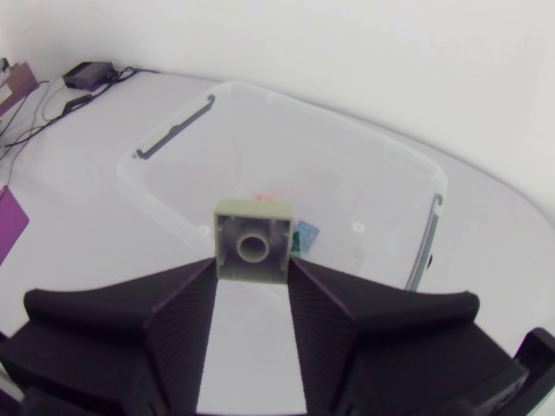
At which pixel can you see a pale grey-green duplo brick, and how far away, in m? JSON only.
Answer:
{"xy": [256, 238], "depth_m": 0.104}

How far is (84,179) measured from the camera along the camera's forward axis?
17.20 inches

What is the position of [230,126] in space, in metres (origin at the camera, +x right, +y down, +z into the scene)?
(-0.061, -0.108, 0.332)

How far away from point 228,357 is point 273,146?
0.893 feet

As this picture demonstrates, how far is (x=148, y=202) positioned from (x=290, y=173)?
197 millimetres

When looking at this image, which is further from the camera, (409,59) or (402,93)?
(402,93)

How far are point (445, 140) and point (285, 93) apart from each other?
0.386 m

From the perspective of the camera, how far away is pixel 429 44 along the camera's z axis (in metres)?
0.342

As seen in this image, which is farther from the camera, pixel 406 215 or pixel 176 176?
pixel 176 176

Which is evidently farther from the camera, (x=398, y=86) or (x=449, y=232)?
(x=398, y=86)

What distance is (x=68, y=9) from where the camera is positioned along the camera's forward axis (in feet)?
1.754

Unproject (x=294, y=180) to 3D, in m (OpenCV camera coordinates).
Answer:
(0.023, -0.036, 0.354)

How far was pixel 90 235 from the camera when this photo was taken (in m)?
0.368

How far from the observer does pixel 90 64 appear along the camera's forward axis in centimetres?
68.4

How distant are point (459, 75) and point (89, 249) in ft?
2.372

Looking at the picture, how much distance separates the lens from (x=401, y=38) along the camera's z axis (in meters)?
0.360

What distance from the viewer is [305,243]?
14.02 inches

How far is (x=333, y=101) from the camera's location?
21.24 inches
